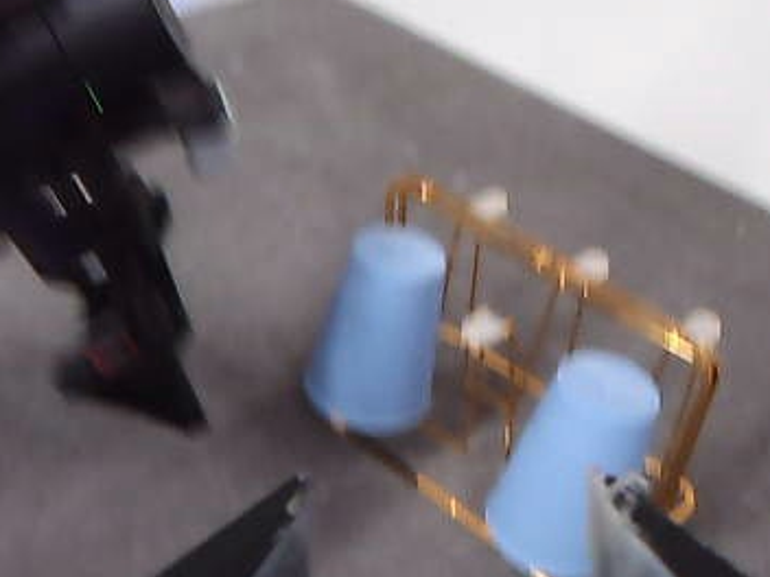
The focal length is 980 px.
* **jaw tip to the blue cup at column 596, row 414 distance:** 15 inches
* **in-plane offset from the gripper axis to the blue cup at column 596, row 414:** right 2 inches, down 6 inches
